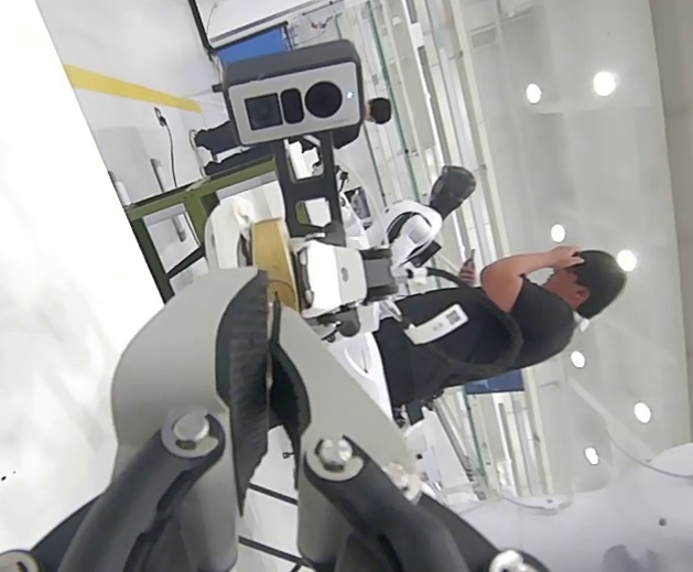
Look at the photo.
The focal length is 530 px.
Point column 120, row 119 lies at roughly 262 centimeters from the camera.
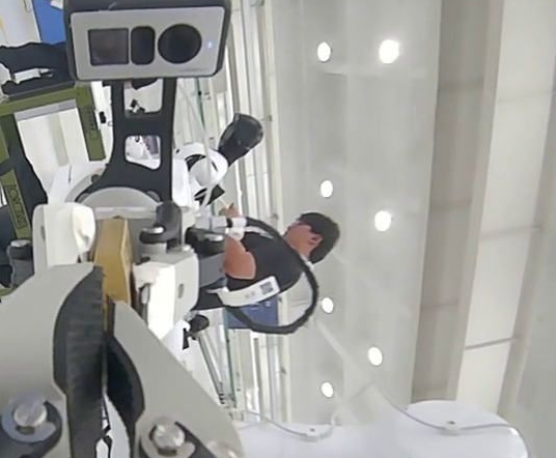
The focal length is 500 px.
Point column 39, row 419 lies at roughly 8 centimeters from the camera.
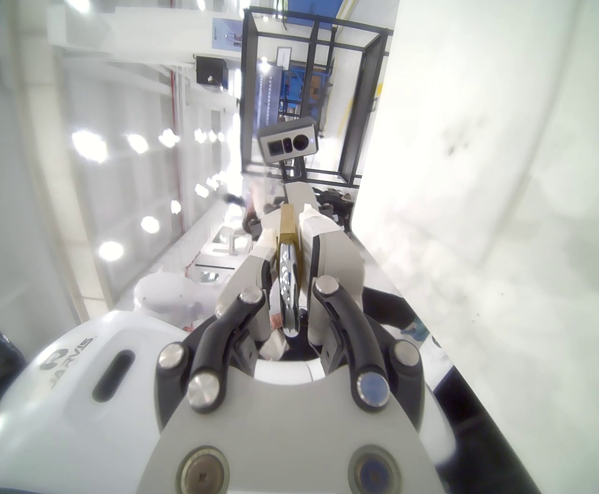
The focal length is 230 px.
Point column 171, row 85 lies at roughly 469 centimeters from the camera.
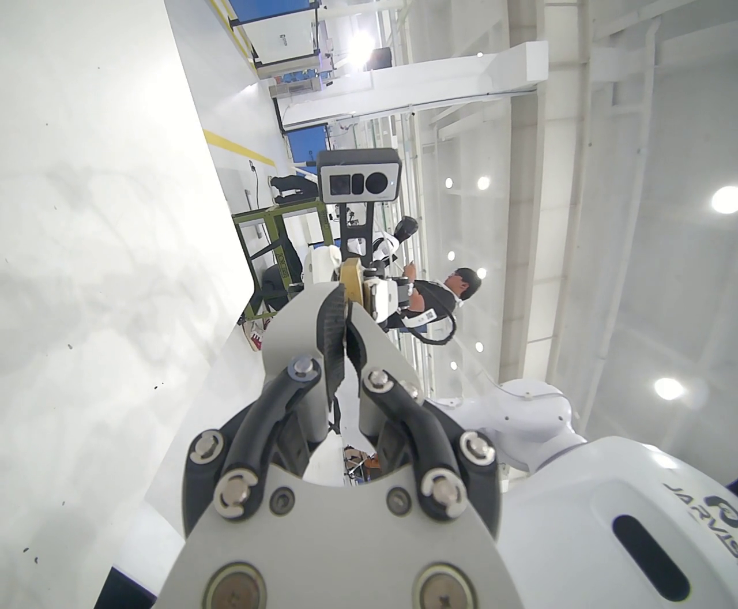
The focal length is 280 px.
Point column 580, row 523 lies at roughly 23 centimeters from the camera.
